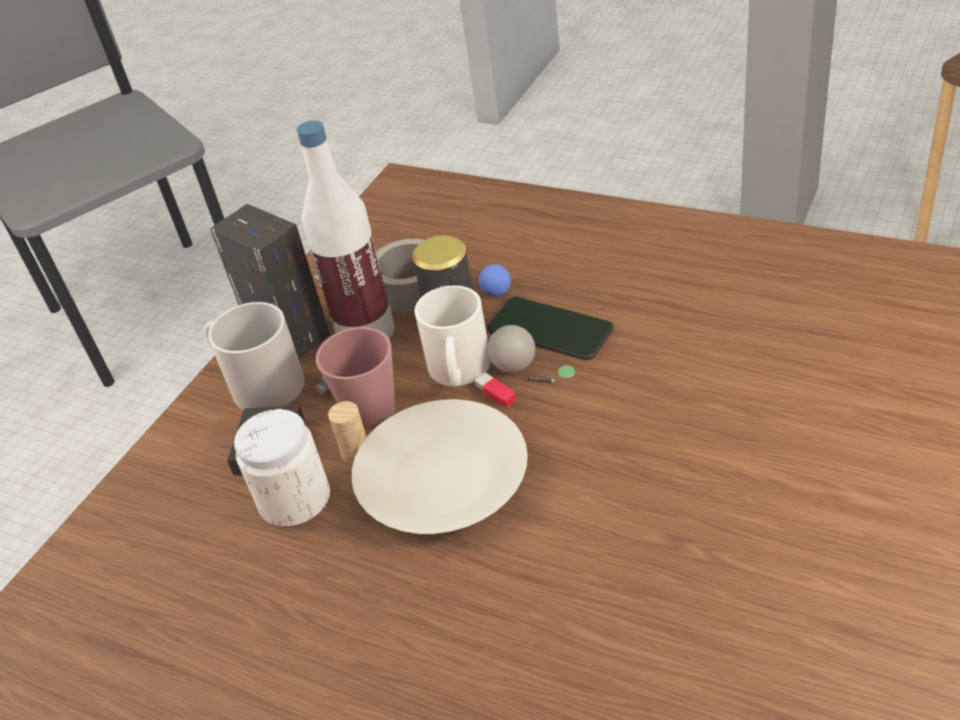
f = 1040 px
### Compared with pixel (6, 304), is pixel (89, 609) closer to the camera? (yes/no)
Yes.

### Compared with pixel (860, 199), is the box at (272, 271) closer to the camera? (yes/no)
Yes.

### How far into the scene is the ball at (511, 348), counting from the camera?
1.22 m.

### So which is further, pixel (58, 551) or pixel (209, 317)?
Pixel (209, 317).

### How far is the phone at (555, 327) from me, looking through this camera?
1.30 m.

